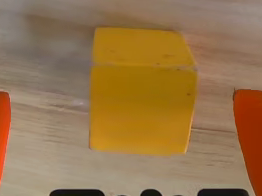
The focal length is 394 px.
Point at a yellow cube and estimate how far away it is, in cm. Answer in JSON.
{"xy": [143, 91], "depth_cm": 14.3}
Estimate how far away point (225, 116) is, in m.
0.195
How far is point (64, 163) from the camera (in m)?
0.209
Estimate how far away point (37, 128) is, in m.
0.199
